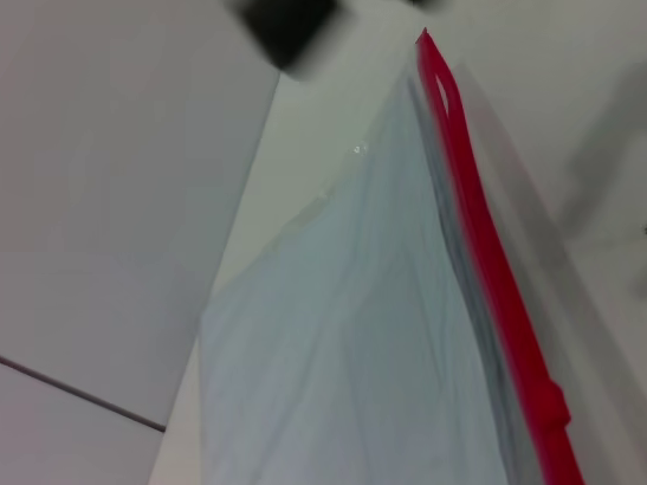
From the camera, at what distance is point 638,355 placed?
9.09 inches

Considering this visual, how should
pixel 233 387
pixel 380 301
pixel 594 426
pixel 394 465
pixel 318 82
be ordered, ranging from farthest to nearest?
pixel 318 82 → pixel 233 387 → pixel 380 301 → pixel 394 465 → pixel 594 426

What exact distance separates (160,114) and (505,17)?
22.9 centimetres

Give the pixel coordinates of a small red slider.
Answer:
(551, 407)

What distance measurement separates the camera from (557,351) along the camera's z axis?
25.4 centimetres

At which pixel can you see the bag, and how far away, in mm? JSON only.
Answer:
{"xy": [338, 350], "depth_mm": 348}

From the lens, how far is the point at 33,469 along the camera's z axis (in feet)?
1.23

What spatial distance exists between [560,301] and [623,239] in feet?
0.10

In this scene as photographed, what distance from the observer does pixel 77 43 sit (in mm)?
434

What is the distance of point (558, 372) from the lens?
0.25 metres

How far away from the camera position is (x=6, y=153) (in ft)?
1.27

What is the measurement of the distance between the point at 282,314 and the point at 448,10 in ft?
0.70

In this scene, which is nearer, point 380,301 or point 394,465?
point 394,465

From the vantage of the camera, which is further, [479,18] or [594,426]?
[479,18]

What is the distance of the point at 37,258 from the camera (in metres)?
0.39

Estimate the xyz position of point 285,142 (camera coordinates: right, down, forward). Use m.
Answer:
(-0.028, -0.074, 0.529)

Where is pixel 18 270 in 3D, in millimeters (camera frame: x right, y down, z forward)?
(-159, 15, 382)

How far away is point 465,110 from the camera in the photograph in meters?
0.38

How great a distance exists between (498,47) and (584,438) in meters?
0.23

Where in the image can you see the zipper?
(490, 270)
